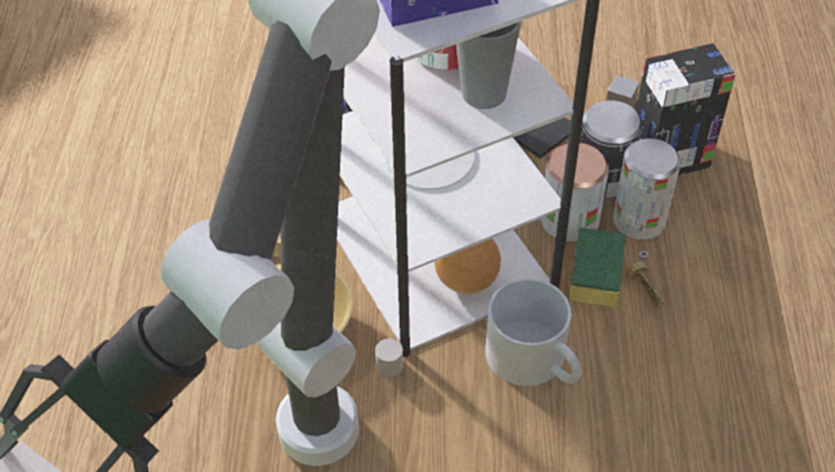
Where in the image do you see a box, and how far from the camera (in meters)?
[685,102], 1.436 meters

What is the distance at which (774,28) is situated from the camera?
2.815m

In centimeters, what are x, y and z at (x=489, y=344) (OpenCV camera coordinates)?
(8.2, 12.3, 133.3)

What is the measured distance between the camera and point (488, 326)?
1317 mm

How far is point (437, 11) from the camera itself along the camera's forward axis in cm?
104.9

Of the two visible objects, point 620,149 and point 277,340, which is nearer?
point 277,340

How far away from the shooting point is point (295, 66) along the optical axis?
2.807 ft

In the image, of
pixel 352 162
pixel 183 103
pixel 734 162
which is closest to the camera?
pixel 352 162

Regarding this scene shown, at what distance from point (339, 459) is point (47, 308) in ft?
3.992

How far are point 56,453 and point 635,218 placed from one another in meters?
1.202

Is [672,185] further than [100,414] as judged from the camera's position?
Yes

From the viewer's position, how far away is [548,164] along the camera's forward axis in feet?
4.639

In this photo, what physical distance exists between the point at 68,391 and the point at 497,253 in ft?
1.989

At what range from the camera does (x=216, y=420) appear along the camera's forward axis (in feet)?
7.049

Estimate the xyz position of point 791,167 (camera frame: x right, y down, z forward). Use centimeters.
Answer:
(80.4, -14.7, 253.0)

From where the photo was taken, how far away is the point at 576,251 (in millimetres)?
1421

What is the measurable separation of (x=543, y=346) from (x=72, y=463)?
114.2cm

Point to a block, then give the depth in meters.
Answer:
[623, 90], 1.599 meters

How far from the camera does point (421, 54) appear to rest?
3.378ft
